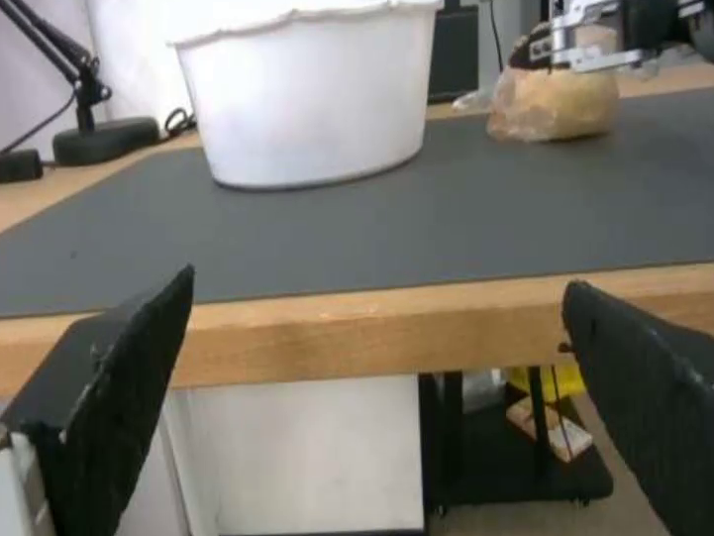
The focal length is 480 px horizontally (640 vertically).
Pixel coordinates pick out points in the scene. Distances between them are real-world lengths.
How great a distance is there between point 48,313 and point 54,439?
0.654 ft

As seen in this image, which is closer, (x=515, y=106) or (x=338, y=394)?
(x=515, y=106)

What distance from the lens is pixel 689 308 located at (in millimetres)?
197

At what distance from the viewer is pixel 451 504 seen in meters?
1.15

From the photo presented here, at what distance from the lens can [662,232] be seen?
0.796 feet

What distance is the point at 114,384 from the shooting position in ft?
0.29

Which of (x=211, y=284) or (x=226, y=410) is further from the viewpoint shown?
(x=226, y=410)

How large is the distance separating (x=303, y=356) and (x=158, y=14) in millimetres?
778

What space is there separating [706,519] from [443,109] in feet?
2.12

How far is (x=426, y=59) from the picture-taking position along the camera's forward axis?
1.332ft

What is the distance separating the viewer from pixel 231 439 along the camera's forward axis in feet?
3.55

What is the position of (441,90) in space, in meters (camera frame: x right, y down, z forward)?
(0.122, -0.194, 0.719)

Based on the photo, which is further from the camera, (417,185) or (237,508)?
(237,508)

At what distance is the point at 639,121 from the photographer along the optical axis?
46.3 cm

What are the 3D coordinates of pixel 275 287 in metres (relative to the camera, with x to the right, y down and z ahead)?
(-0.040, 0.007, 0.236)

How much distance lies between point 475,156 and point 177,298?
34.0cm

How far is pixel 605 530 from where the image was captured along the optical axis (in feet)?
3.60

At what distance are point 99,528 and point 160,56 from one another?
87.4 cm

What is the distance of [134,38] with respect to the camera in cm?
83.9

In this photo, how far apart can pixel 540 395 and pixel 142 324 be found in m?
1.28

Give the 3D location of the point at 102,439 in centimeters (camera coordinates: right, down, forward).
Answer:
(-4.6, 2.3, 8.4)

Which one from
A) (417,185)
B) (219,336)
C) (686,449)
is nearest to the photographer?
(686,449)

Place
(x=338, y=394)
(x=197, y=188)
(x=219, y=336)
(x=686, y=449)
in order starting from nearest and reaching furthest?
(x=686, y=449) → (x=219, y=336) → (x=197, y=188) → (x=338, y=394)
